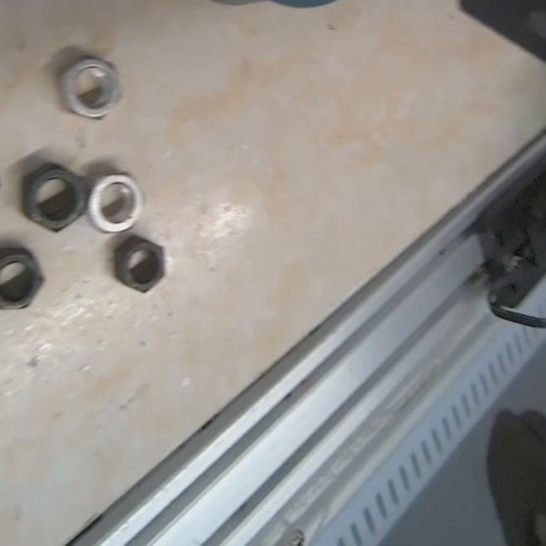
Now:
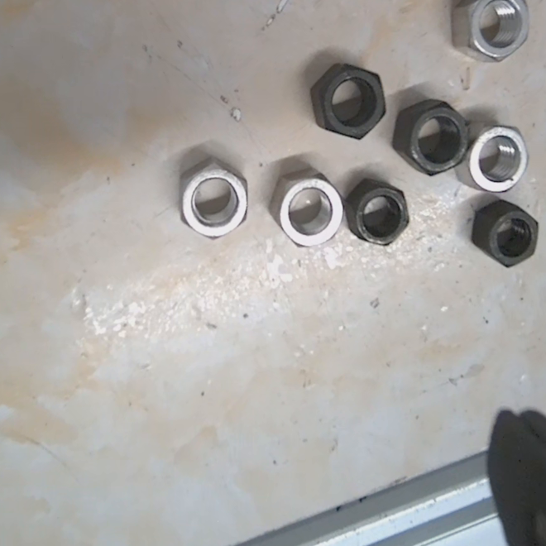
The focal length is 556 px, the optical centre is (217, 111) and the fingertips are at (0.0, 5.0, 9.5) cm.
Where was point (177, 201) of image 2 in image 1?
out of view
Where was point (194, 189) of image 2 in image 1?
out of view
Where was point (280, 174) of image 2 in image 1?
out of view
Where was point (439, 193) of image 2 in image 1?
[76, 243]
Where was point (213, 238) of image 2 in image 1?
out of view
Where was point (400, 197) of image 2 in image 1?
[31, 258]
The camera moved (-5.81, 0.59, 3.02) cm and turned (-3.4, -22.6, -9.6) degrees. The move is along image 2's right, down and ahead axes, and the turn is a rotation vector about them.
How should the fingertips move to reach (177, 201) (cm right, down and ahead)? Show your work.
In image 1: out of view, so can't triangulate
Depth ≈ 20.4 cm
Right of the camera ≈ -1.5 cm
Down from the camera ≈ 3.1 cm
Offset = (right, down, depth) − fingertips = (-1.5, 3.1, 20.4) − (0.0, 5.0, 9.5) = (-1.5, -1.9, 10.9) cm
Between the fingers? no
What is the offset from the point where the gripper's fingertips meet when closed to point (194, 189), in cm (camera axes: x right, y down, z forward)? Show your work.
In image 1: out of view, so can't triangulate
Depth ≈ 19.7 cm
Right of the camera ≈ -0.8 cm
Down from the camera ≈ 2.6 cm
Offset = (right, down, depth) − fingertips = (-0.8, 2.6, 19.7) − (0.0, 5.0, 9.5) = (-0.8, -2.4, 10.2) cm
Between the fingers? no
